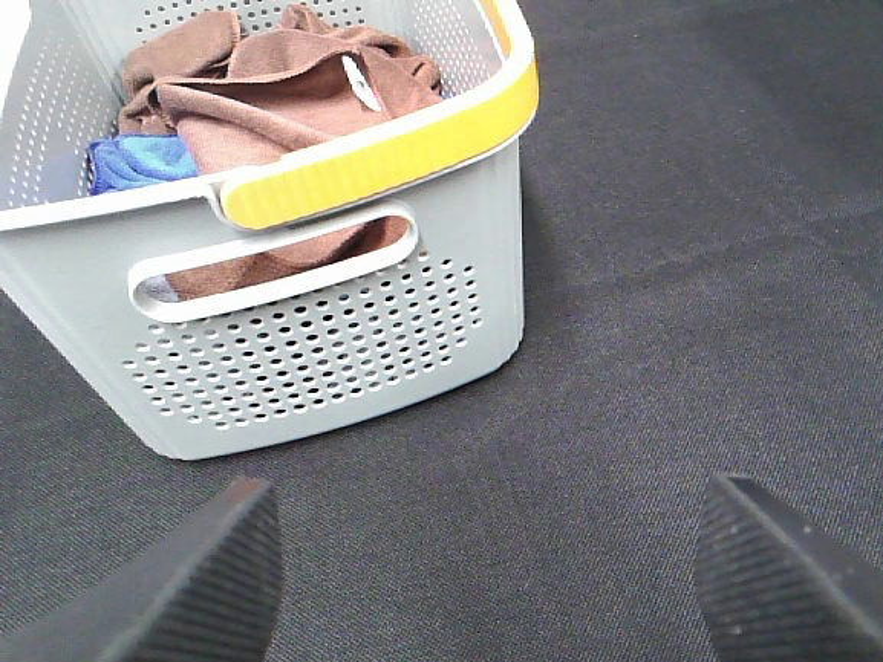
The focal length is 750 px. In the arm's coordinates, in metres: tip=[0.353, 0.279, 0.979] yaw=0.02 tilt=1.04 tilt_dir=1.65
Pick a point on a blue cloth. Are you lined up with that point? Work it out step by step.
Blue cloth: at (146, 158)
Spot straight below the gripper: below the picture
Gap right in the picture ≈ -0.231 m
Gap up in the picture ≈ 0.339 m
Picture right, in the arm's axes = (cos(yaw), sin(yaw)) = (cos(0.02), sin(0.02)) = (1.000, 0.020)
Picture up, in the arm's axes = (-sin(yaw), cos(yaw)) = (-0.020, 1.000)
Move = gap right * picture right + gap up * picture up = -0.231 * (1.000, 0.020) + 0.339 * (-0.020, 1.000) = (-0.238, 0.334) m
Target = tip + move = (0.353, 0.279) + (-0.238, 0.334) = (0.115, 0.613) m
Length of the move = sqrt((-0.238)^2 + 0.334^2) = 0.410 m
Lined up (within 0.02 m)? 0.410 >= 0.02, so no
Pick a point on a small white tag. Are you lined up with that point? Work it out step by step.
Small white tag: at (363, 80)
Spot straight below the gripper: below the picture
Gap right in the picture ≈ -0.097 m
Gap up in the picture ≈ 0.404 m
Picture right, in the arm's axes = (cos(yaw), sin(yaw)) = (cos(0.02), sin(0.02)) = (1.000, 0.020)
Picture up, in the arm's axes = (-sin(yaw), cos(yaw)) = (-0.020, 1.000)
Move = gap right * picture right + gap up * picture up = -0.097 * (1.000, 0.020) + 0.404 * (-0.020, 1.000) = (-0.105, 0.402) m
Target = tip + move = (0.353, 0.279) + (-0.105, 0.402) = (0.248, 0.681) m
Length of the move = sqrt((-0.105)^2 + 0.402^2) = 0.415 m
Lined up (within 0.02 m)? 0.415 >= 0.02, so no
